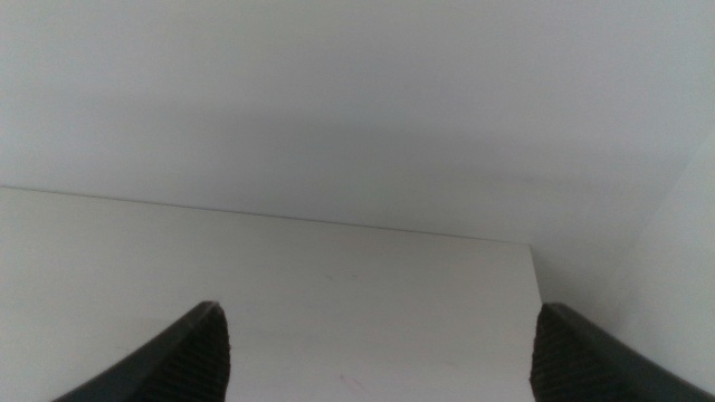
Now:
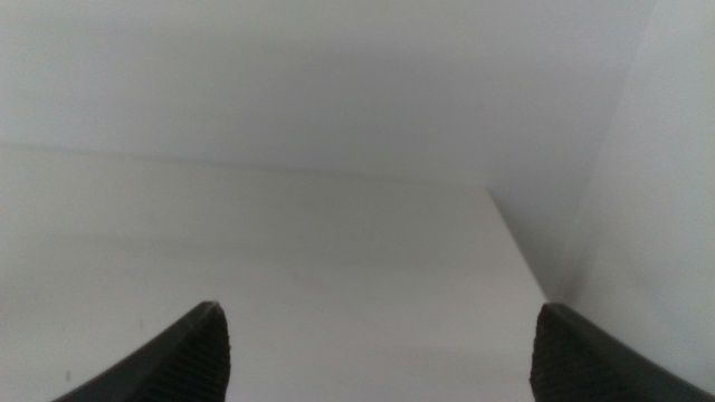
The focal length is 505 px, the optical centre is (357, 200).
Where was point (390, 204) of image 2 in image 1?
[435, 289]
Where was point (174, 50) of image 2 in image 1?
[236, 140]
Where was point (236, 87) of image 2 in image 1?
[293, 168]
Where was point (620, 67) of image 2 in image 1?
[684, 155]
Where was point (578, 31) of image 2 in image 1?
[641, 124]
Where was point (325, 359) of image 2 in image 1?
out of view
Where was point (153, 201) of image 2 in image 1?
[226, 293]
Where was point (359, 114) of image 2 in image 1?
[409, 189]
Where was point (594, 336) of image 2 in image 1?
on the gripper
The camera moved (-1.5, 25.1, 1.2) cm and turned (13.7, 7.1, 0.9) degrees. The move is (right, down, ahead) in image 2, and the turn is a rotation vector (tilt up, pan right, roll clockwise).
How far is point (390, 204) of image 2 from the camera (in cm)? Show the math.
In image 1: (435, 289)
Lens distortion: small
With the camera's turn undone = (435, 289) rotated by (-13.7, -7.1, -0.9) degrees = (377, 419)
Parallax in y = 419 − 204 = 215 px
Pixels from centre = 419 − 200 = 219 px
Depth = (focal length × move down − pixels from centre × move ahead) ÷ parallax = (505 × 25.1 − 219 × 1.2) ÷ 215 = (12675.5 − 262.8) ÷ 215 = 12412.7 ÷ 215 = 57.7 cm
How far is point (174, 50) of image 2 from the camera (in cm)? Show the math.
In image 1: (236, 140)
Lens distortion: small
With the camera's turn undone = (236, 140) rotated by (-13.7, -7.1, -0.9) degrees = (167, 264)
Parallax in y = 264 − 50 = 214 px
Pixels from centre = 264 − 200 = 64 px
Depth = (focal length × move down − pixels from centre × move ahead) ÷ parallax = (505 × 25.1 − 64 × 1.2) ÷ 214 = (12675.5 − 76.8) ÷ 214 = 12598.7 ÷ 214 = 58.9 cm
